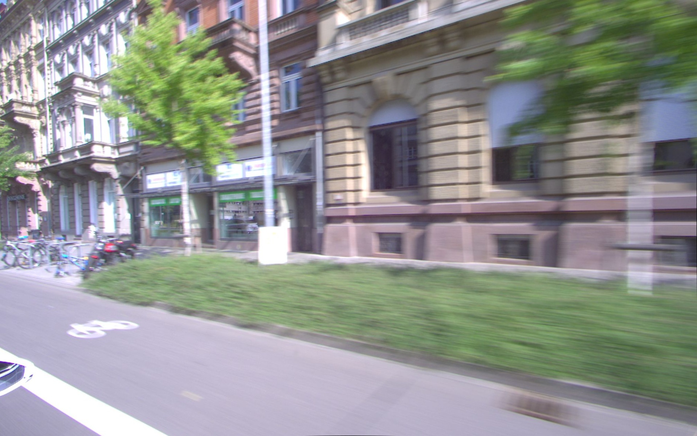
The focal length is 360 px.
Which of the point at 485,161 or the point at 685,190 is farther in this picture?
the point at 485,161

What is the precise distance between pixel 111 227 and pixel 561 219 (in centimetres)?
2382

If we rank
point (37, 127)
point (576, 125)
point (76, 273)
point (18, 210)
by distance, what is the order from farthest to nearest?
point (18, 210)
point (37, 127)
point (76, 273)
point (576, 125)

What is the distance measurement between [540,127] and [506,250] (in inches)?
187

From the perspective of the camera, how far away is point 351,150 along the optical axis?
11957 millimetres

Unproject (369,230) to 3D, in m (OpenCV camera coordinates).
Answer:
(0.68, 0.19, 11.60)

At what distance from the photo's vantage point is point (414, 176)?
18.8 meters

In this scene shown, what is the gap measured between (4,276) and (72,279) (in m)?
2.94

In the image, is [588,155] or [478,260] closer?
[588,155]

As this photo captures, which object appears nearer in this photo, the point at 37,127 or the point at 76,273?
the point at 76,273

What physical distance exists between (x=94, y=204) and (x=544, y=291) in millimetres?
26435

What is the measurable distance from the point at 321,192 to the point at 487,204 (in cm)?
568

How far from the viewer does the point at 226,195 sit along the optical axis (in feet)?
50.9

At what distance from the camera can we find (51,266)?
437 inches

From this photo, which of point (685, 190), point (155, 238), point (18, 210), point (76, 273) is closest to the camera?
point (685, 190)

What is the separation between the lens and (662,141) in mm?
7953

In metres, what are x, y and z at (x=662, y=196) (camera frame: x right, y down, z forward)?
(6.83, -0.60, 7.76)

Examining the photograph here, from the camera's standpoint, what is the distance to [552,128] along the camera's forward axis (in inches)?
184

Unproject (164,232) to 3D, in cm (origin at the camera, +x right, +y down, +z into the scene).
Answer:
(-989, 42, 1909)

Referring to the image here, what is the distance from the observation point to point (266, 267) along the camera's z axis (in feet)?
24.5

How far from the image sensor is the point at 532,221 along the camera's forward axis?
915cm

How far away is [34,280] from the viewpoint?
9.85 meters

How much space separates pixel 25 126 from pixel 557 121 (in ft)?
121
